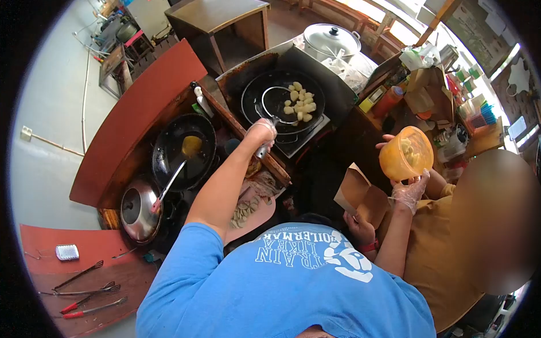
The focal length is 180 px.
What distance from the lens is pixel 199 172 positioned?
0.70 meters

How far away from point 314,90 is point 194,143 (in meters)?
0.56

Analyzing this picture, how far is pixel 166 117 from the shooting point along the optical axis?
637 millimetres

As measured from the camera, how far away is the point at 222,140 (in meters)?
0.73

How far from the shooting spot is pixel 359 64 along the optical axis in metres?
0.91

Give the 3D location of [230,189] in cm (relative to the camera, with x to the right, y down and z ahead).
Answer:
(-9.3, 4.8, 40.2)

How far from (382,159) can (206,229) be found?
0.52 meters

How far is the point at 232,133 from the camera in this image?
0.76 meters

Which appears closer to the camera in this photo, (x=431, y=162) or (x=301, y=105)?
(x=431, y=162)

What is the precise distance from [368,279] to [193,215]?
359 mm

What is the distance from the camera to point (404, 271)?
30.2 centimetres

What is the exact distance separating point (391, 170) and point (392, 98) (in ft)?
1.22

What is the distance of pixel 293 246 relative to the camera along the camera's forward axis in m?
0.34

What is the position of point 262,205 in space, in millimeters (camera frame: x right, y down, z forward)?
(-34, 160, 770)

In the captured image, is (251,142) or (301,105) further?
(301,105)

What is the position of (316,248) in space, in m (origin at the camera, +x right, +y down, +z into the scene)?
(0.095, 0.168, 0.338)

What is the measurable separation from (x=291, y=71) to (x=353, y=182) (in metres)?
0.57

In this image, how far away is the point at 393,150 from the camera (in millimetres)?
416

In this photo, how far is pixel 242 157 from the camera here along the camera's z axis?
432 mm

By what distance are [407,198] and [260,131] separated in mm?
428
